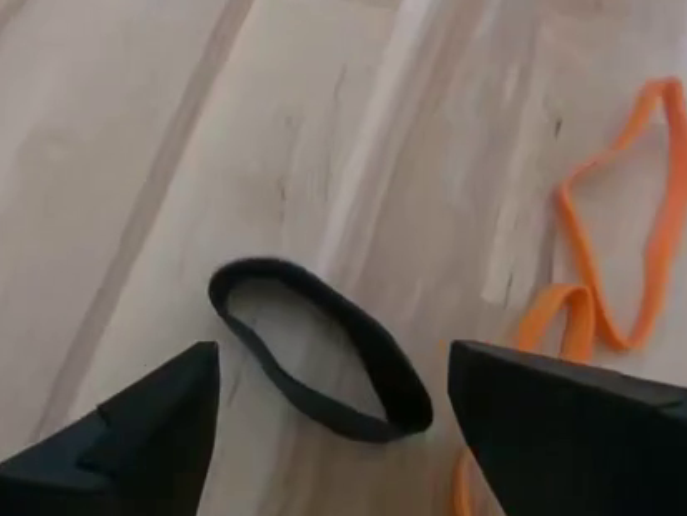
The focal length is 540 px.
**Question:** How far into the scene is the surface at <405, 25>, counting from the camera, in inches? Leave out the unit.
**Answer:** 6.7

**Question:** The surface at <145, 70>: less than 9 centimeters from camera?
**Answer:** No.

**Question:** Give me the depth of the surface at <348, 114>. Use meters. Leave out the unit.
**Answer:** 0.158

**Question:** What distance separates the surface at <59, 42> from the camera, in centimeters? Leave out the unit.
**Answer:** 15.3

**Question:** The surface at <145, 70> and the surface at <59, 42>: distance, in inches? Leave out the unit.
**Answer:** 1.1

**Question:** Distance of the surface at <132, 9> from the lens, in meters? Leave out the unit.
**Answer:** 0.160

